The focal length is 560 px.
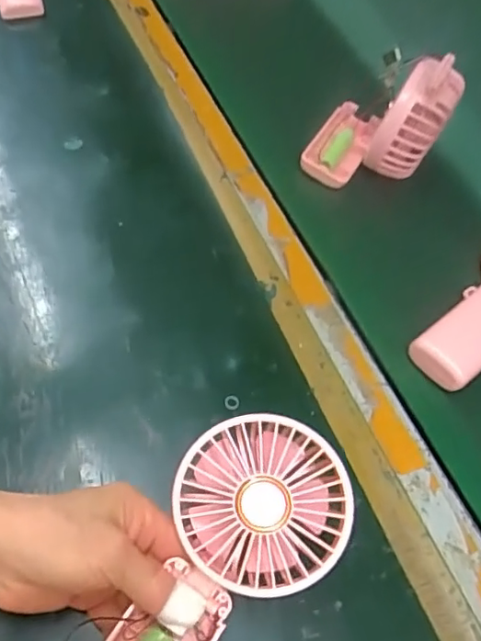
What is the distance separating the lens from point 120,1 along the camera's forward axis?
616 millimetres

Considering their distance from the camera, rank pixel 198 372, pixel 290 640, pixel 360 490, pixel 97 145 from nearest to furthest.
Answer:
pixel 290 640
pixel 360 490
pixel 198 372
pixel 97 145

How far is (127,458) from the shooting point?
34.9 cm

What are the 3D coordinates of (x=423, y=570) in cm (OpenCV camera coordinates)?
(10.6, 15.0, 33.2)

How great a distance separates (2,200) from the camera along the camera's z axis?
1.455ft

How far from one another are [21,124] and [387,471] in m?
0.406

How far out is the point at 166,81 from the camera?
54.8 cm

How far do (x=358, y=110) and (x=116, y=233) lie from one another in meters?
0.258

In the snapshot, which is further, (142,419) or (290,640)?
(142,419)

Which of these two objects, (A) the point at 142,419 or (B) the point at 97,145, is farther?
(B) the point at 97,145

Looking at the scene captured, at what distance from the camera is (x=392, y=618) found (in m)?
0.315

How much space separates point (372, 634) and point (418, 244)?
0.368 meters

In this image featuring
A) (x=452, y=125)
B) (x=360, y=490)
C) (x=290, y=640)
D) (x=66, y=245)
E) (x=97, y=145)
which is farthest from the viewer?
(x=452, y=125)

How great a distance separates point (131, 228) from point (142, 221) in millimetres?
11

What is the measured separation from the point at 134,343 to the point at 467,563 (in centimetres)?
25.2

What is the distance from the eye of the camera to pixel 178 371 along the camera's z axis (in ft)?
1.259

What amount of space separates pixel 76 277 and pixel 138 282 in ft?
0.152

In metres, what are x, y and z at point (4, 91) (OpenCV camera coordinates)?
(-0.215, -0.204, 0.503)

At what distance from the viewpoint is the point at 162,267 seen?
434mm

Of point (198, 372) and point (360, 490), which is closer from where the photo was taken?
point (360, 490)

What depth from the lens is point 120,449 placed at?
35.0cm

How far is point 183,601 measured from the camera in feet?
0.826

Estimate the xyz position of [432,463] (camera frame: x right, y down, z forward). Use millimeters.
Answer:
(122, 95, 373)
